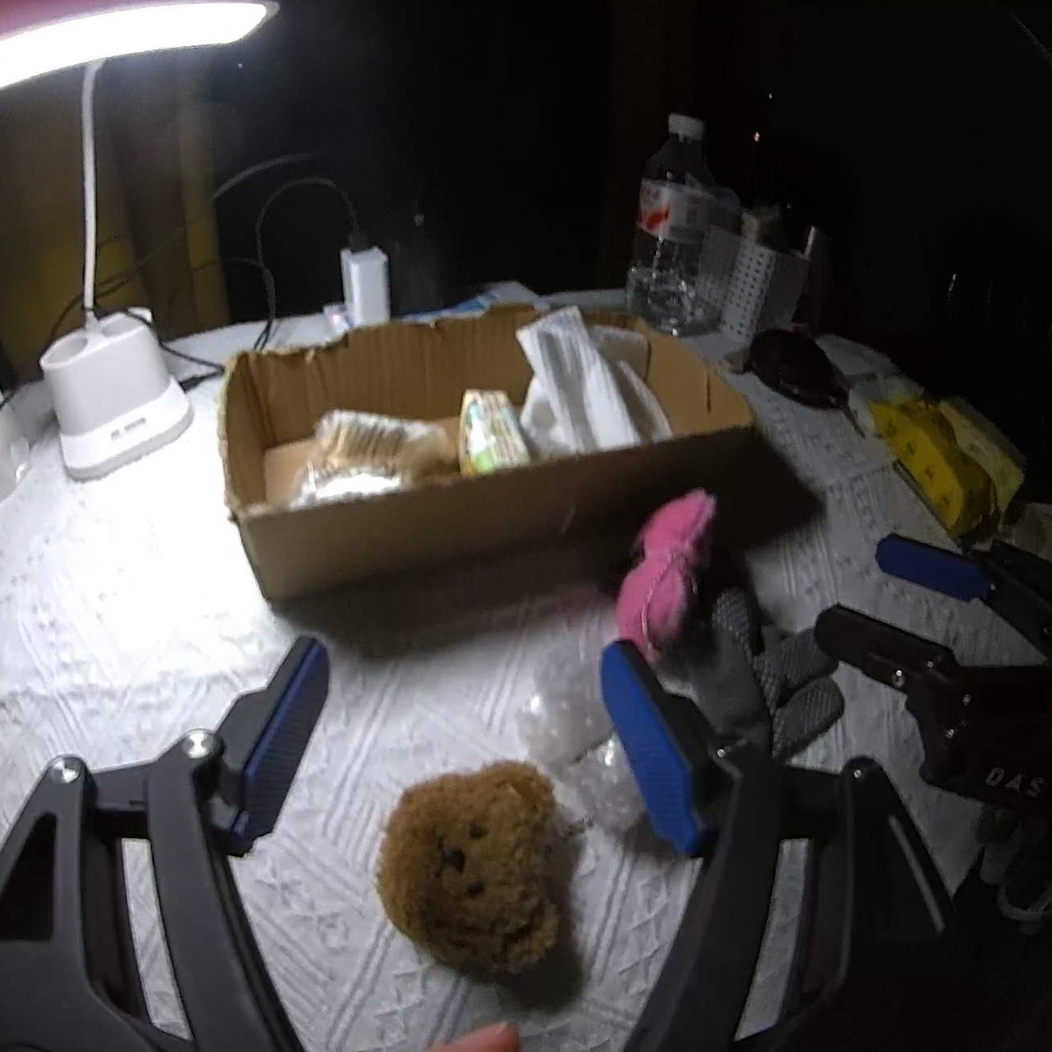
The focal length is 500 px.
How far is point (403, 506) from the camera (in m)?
0.182
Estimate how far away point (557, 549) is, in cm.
24.6
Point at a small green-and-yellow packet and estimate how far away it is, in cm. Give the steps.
Pixel: (489, 432)
Edges: (459, 433), (521, 429)
Span in the image = √((521 - 459)² + (433 - 429)²) = 62 px
Physical span ≈ 3.0 cm
Depth = focal length · physical span / span in the image = 500 · 3.0 / 62 = 24.2 cm
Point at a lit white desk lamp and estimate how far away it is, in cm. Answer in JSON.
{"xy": [116, 395], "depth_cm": 28.1}
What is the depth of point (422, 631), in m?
0.211
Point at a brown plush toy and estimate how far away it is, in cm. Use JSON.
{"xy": [472, 867], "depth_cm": 12.0}
